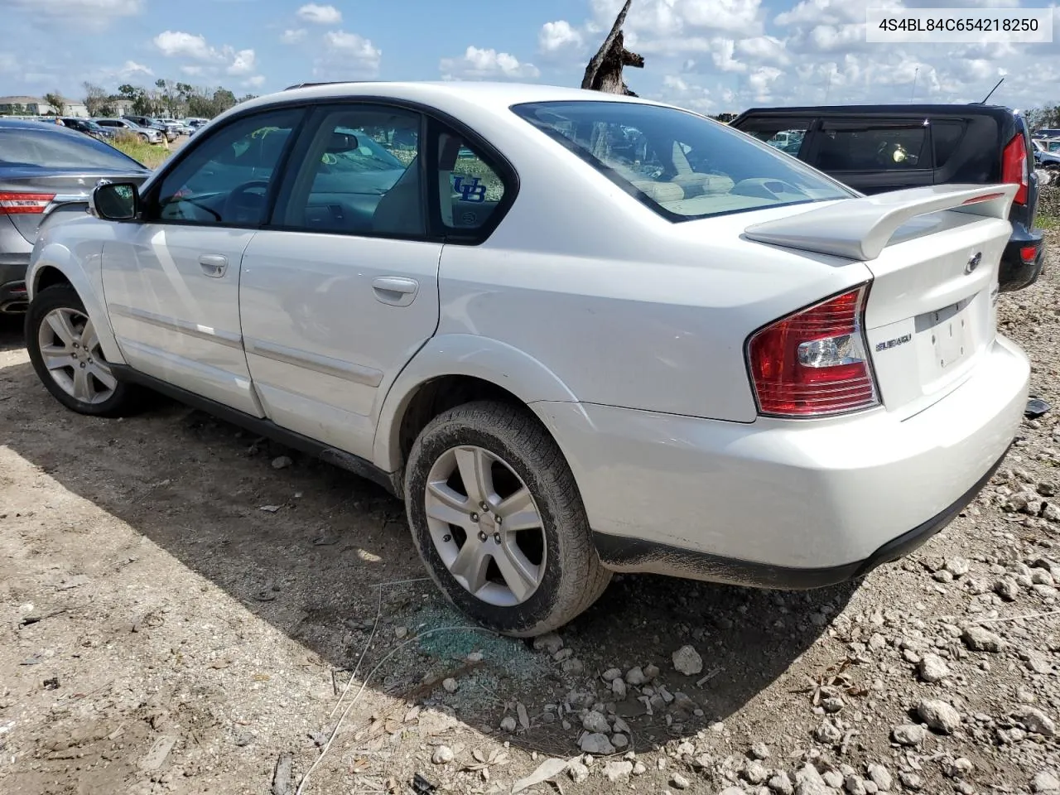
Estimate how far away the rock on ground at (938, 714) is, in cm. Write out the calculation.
Edges: (916, 705), (960, 726)
Actual size: about 13.1 cm
Size in pixels = sqrt((960 - 916)^2 + (726 - 705)^2) = 49 px
Focal length: about 790 px
Distance = focal length * actual size / size in pixels = 790 * 13.1 / 49 = 211.2 cm
